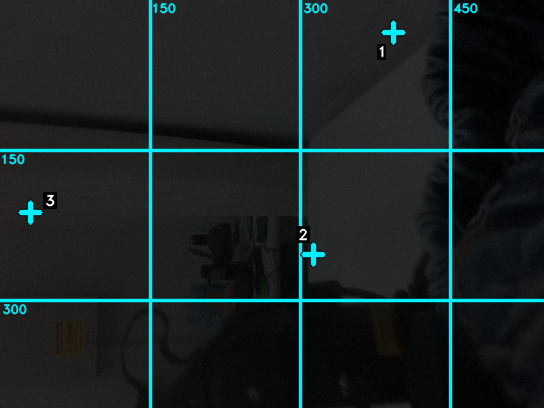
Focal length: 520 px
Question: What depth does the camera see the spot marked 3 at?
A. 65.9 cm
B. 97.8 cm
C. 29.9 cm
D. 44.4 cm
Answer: B. 97.8 cm

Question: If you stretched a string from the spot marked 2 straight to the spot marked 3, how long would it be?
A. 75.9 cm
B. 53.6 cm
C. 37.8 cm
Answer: B. 53.6 cm

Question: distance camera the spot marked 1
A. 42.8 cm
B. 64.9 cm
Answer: B. 64.9 cm

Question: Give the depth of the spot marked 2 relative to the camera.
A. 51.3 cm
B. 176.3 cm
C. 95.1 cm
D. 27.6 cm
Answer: C. 95.1 cm

